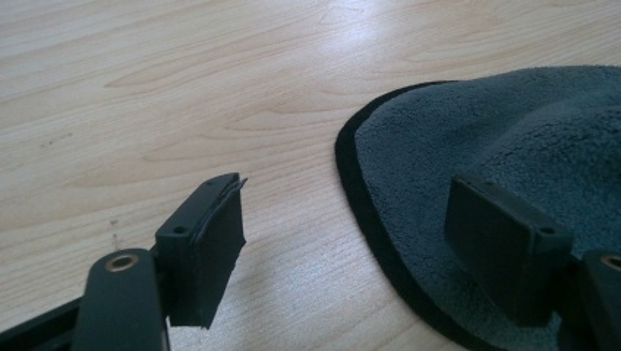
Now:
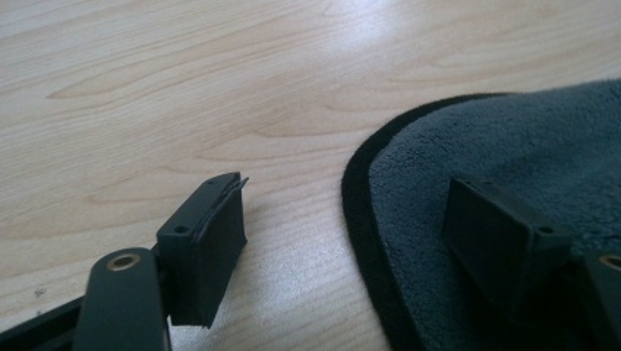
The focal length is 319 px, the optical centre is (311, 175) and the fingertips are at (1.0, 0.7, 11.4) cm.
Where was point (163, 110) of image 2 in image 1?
[197, 94]
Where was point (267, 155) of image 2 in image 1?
[279, 126]
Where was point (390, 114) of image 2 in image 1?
[372, 96]
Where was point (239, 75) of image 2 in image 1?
[255, 68]
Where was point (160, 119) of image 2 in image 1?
[195, 101]
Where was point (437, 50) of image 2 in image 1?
[409, 49]
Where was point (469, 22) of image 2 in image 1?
[435, 28]
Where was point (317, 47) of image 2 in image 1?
[315, 47]
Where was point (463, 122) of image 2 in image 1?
[424, 99]
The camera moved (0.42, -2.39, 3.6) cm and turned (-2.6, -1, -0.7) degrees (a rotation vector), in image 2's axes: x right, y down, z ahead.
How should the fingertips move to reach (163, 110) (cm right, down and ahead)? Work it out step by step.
Same point in image 1: (197, 94)
Lens distortion: small
With the camera's turn undone = (197, 94) rotated by (2.6, 1, 0.7) degrees = (203, 78)
Disparity in x = 203 - 163 = 40 px
Pixels from centre = 203 - 311 = -108 px
Depth = (focal length * move right - pixels from centre * move ahead) / disparity = (319 * 0.42 - (-108) * 3.6) / 40 = (133.98 - (-388.8)) / 40 = 522.78 / 40 = 13.1 cm
Right of the camera = (x - centre x) * depth / focal length = (163 - 311) * 13.1 / 319 = -6.1 cm
Down from the camera = (y - centre y) * depth / focal length = (110 - 175) * 13.1 / 319 = -2.7 cm
From the fingertips = (right, down, depth) - fingertips = (-6.1, -2.7, 13.1) - (1.0, 0.7, 11.4) = (-7.1, -3.4, 1.7) cm
Is that point where the fingertips would close? no
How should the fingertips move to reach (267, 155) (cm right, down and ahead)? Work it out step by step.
Same point in image 1: (279, 126)
Lens distortion: small
With the camera's turn undone = (279, 126) rotated by (2.6, 1, 0.7) degrees = (285, 111)
Disparity in y = 111 - 155 = -44 px
Pixels from centre = 111 - 175 = -64 px
Depth = (focal length * move down - pixels from centre * move ahead) / disparity = (319 * (-2.39) - (-64) * 3.6) / (-44) = (-762.41 - (-230.4)) / (-44) = -532.01 / (-44) = 12.1 cm
Right of the camera = (x - centre x) * depth / focal length = (267 - 311) * 12.1 / 319 = -1.7 cm
Down from the camera = (y - centre y) * depth / focal length = (155 - 175) * 12.1 / 319 = -0.8 cm
From the fingertips = (right, down, depth) - fingertips = (-1.7, -0.8, 12.1) - (1.0, 0.7, 11.4) = (-2.7, -1.5, 0.7) cm
Is that point where the fingertips would close? maybe
